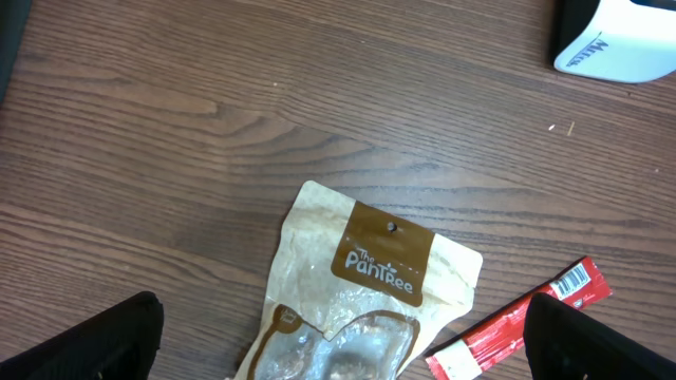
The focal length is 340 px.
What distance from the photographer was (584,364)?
0.222 feet

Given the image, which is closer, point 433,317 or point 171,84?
point 433,317

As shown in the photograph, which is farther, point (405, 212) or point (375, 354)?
point (405, 212)

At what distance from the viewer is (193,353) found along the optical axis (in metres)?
0.269

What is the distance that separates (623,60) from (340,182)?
241 millimetres

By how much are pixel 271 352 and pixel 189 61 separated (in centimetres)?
24.3

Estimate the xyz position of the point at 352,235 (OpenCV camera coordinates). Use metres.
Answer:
(0.010, 0.034, 0.259)

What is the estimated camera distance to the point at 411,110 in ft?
0.947

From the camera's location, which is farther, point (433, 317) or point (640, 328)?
point (640, 328)

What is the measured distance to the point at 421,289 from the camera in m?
0.254

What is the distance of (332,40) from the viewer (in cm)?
29.1

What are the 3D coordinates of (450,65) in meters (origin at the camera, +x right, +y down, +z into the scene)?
(0.095, -0.107, 0.293)

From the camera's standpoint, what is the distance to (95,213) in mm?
274

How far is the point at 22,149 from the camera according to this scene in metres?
0.276

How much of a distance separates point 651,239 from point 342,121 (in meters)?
0.278

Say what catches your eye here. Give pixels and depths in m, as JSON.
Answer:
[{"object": "brown pouch", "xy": [363, 290], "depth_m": 0.244}]

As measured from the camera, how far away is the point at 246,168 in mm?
280

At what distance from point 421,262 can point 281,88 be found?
0.596 feet
